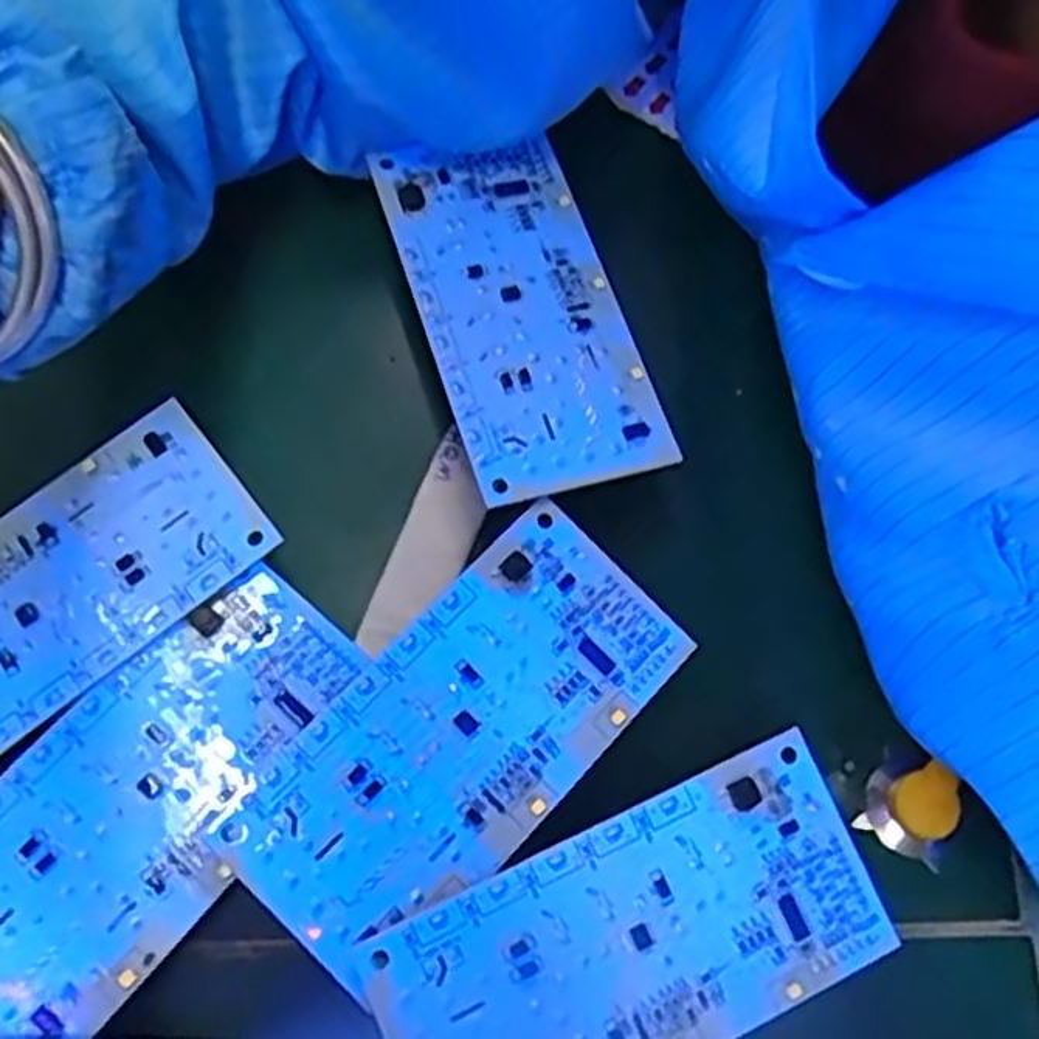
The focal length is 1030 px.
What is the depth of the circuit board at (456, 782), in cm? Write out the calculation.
Edge pixels: (281, 921), (627, 576)
Physical size ≈ 11.8 cm
Apparent size = sqrt((627 - 281)^2 + (921 - 576)^2) = 489 px
Depth = focal length * physical size / apparent size = 1030 * 11.8 / 489 = 24.9 cm
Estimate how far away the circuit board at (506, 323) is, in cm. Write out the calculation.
Edge pixels: (467, 157), (586, 486)
Physical size ≈ 9.6 cm
Apparent size = sqrt((586 - 467)^2 + (486 - 157)^2) = 350 px
Depth = focal length * physical size / apparent size = 1030 * 9.6 / 350 = 28.3 cm
